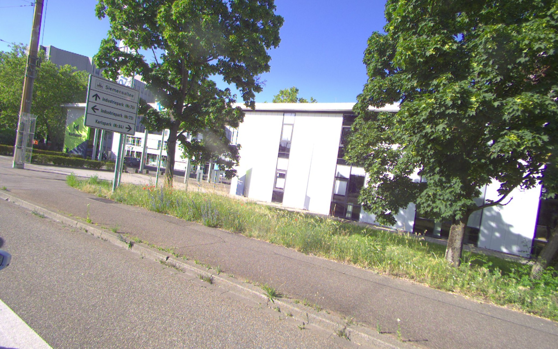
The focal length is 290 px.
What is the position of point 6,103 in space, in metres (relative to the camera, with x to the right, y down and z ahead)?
(-39.80, -10.97, 41.74)

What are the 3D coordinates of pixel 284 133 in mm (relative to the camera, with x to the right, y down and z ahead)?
(385, -4026, 24659)

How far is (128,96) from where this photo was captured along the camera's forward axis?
11.4m

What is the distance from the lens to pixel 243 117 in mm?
12735

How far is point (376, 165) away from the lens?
865 centimetres

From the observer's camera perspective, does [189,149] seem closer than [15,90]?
Yes

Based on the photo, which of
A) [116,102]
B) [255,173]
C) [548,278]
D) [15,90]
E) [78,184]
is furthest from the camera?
[15,90]

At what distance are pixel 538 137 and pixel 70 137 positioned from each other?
5596 centimetres

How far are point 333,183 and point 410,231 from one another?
20.5ft

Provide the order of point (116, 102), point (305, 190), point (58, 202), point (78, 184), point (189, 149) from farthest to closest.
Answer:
point (305, 190), point (189, 149), point (78, 184), point (116, 102), point (58, 202)

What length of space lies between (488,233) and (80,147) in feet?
173

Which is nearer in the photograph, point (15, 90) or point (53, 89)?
point (15, 90)

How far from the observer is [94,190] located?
12017 mm

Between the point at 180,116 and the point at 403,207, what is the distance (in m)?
10.3

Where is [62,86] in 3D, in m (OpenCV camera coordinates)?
(-33.99, -14.32, 44.69)

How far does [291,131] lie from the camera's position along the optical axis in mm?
24273

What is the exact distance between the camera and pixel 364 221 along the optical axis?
20711mm

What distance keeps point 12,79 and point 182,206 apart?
52459mm

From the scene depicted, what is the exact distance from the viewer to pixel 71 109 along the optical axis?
4571 cm

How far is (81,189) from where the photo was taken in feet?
39.5

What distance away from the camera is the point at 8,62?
43.2 m

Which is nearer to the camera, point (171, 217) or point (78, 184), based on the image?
point (171, 217)

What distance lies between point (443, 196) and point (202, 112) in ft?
34.8
